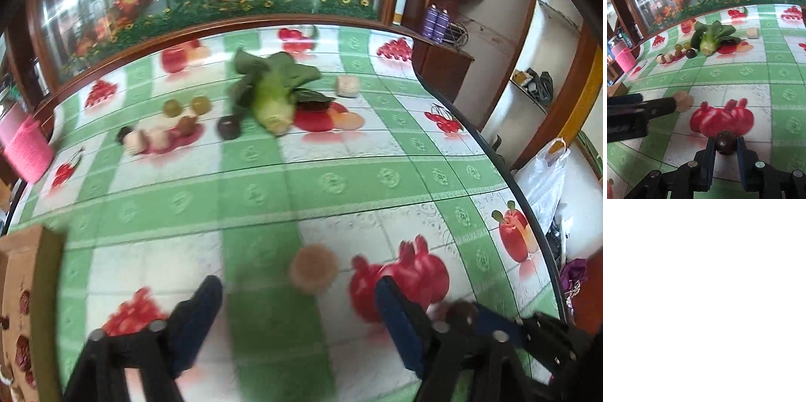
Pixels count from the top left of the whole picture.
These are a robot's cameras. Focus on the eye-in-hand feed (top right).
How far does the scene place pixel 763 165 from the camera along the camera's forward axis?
2.48 inches

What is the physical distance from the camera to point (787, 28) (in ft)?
0.940

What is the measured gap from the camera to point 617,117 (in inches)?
2.96

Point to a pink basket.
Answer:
[624,58]

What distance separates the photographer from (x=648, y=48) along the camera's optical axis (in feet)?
1.872

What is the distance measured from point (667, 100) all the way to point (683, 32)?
431mm

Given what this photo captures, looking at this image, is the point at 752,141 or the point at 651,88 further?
the point at 651,88

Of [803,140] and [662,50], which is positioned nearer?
[803,140]

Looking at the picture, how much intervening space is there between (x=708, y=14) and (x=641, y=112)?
44.8 cm

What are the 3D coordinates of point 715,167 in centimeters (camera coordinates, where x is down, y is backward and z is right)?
(7.3, -12.2, 0.8)

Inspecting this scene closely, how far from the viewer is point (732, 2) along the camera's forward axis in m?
0.862

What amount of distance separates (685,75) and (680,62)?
0.082m

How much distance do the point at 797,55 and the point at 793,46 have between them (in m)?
0.046

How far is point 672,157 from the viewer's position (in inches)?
5.81

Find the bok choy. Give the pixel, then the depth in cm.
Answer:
[710, 36], 28.1 cm

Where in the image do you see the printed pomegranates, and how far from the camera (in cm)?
[723,116], 16.3 cm

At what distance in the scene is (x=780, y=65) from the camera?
0.191m

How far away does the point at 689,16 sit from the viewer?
41.13 inches

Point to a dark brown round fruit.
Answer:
(725, 142)

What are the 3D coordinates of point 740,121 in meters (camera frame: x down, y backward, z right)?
(0.027, -0.149, 0.041)
